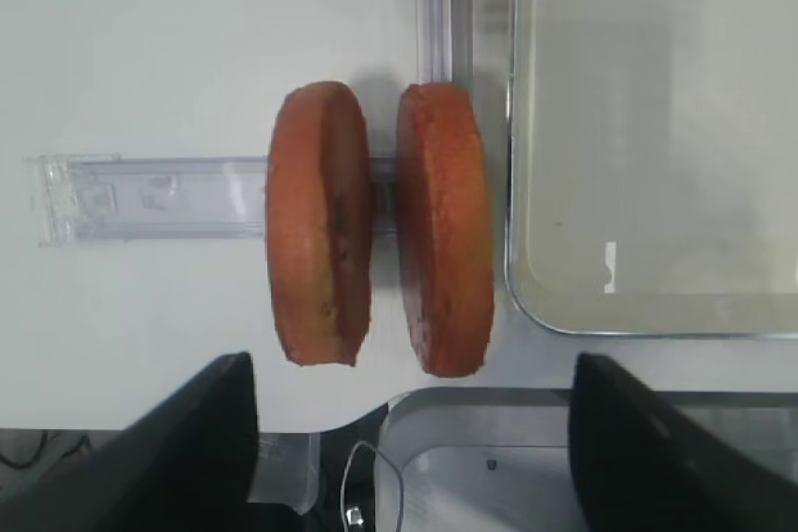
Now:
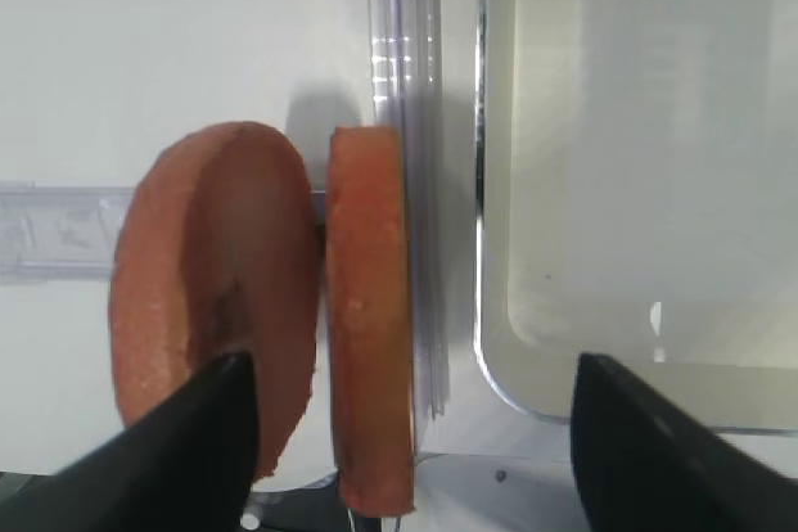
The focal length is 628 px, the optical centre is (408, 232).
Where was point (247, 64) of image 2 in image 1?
[315, 53]
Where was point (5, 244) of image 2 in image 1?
[91, 210]
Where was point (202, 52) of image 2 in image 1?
[278, 42]
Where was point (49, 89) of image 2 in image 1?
[144, 74]
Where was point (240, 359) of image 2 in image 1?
on the gripper
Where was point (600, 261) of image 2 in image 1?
[599, 210]
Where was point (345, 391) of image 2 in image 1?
[445, 251]
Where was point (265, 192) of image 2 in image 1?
[353, 135]
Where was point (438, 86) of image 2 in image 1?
[470, 68]
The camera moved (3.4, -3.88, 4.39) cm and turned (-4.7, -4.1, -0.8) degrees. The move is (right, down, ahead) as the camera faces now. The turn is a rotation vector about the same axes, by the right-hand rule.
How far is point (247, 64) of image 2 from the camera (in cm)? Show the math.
In image 1: (315, 53)
Lens distortion: small
With the camera's turn undone = (315, 53) rotated by (4.7, 4.1, 0.8) degrees = (362, -3)
Parallax in x = 362 − 247 = 115 px
Pixels from centre = 362 − 408 = -46 px
Depth = (focal length × move right − pixels from centre × move ahead) / parallax = (628 × 3.4 − (-46) × 4.39) / 115 = (2135.2 − (-201.94)) / 115 = 2337.14 / 115 = 20.3 cm
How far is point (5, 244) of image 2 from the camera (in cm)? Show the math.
In image 1: (91, 210)
Lens distortion: small
With the camera's turn undone = (91, 210) rotated by (4.7, 4.1, 0.8) degrees = (144, 156)
Parallax in x = 144 − 5 = 139 px
Pixels from centre = 144 − 408 = -264 px
Depth = (focal length × move right − pixels from centre × move ahead) / parallax = (628 × 3.4 − (-264) × 4.39) / 139 = (2135.2 − (-1158.96)) / 139 = 3294.16 / 139 = 23.7 cm
